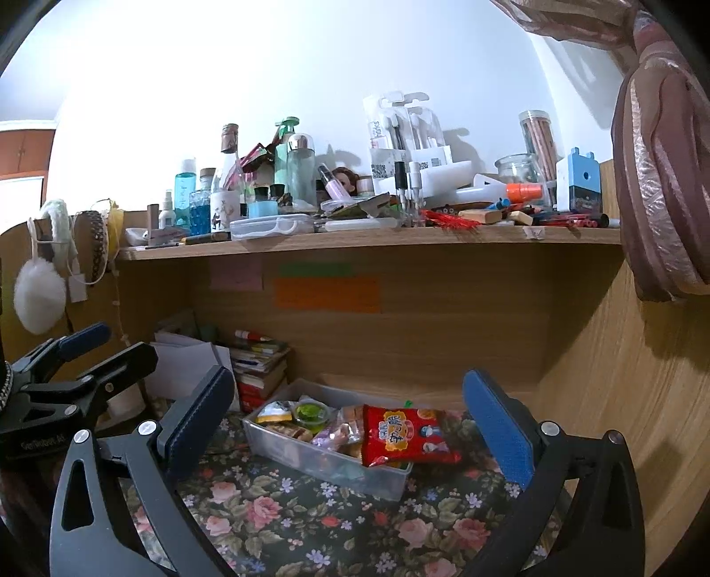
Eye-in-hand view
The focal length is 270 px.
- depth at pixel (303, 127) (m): 0.463
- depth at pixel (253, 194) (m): 0.362
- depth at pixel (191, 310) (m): 0.601
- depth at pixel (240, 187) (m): 0.329
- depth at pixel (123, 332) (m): 0.404
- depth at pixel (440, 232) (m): 0.225
